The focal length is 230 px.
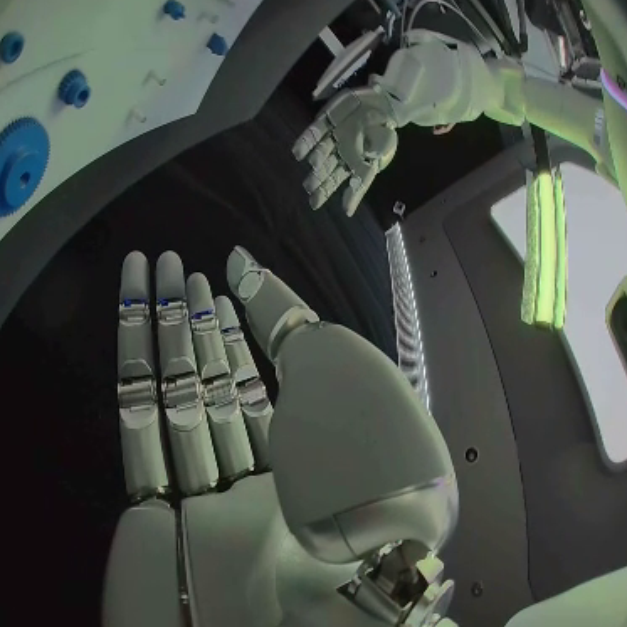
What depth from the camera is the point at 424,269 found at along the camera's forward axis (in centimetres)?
208.1

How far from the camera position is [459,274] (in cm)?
178.5

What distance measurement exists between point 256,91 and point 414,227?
8.235 ft

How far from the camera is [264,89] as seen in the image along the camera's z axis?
52.3cm

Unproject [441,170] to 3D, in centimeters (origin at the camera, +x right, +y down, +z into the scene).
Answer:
(161.1, -145.4, 241.6)

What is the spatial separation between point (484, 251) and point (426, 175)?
4.001 ft

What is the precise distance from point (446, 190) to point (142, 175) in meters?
3.19

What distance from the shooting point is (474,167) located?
2.27 metres

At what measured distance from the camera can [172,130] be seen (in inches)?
11.18

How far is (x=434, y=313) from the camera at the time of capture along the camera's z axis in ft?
5.71

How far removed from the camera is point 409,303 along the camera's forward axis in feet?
6.28

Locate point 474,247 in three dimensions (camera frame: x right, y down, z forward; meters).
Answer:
(1.520, -0.517, 1.812)

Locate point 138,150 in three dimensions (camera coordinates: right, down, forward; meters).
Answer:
(-0.242, -0.194, 0.233)

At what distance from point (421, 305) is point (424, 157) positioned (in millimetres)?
1628

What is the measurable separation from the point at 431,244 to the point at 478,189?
912mm

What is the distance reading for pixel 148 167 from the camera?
0.29 metres

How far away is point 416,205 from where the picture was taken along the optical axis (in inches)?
106.73
